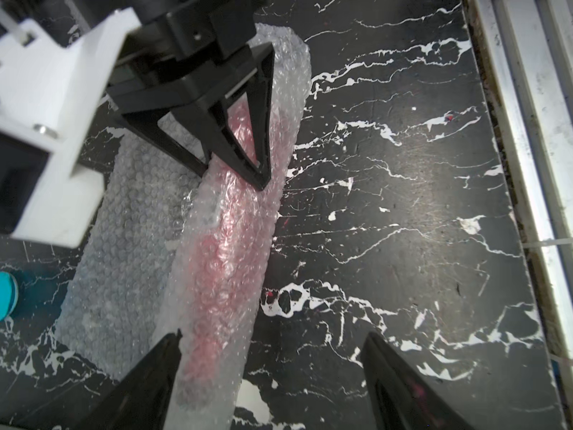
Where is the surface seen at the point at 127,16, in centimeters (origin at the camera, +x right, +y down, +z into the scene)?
(-5.9, -6.9, 8.4)

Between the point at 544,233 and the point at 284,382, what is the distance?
224 mm

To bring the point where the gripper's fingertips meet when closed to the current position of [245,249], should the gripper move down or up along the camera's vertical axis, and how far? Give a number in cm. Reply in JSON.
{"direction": "up", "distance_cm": 2.7}

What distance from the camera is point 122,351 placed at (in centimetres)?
22.4

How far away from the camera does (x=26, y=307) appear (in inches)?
9.74

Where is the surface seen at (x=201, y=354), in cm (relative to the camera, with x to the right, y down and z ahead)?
(-5.3, 8.0, 14.7)

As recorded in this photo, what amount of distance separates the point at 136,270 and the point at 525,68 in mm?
381

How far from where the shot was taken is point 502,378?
0.595 feet

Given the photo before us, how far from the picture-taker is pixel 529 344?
182mm

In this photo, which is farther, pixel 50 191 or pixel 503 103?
pixel 503 103

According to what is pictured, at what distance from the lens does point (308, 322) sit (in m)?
0.204

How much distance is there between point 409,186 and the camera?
20.6 centimetres

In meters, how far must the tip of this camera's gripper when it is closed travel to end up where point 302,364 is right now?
0.124

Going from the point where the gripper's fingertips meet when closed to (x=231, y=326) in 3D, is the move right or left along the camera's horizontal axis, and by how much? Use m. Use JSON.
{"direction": "left", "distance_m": 0.031}

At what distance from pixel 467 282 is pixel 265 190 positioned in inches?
6.55

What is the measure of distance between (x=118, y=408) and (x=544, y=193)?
0.277 m

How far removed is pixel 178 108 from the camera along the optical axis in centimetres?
10.5

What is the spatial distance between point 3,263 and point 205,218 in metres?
0.297

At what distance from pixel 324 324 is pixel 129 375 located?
0.158m

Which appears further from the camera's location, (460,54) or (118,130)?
(118,130)

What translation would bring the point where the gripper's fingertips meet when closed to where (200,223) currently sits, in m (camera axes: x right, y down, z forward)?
(-0.051, -0.043, 0.060)

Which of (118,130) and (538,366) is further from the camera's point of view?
(118,130)

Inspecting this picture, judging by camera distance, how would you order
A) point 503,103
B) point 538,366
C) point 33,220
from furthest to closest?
point 503,103 > point 538,366 > point 33,220

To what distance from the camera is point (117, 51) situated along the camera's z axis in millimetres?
85

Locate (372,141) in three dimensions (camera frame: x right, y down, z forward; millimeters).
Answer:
(75, -61, 215)

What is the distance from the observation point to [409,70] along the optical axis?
8.61 inches

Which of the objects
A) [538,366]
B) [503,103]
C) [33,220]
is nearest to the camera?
[33,220]
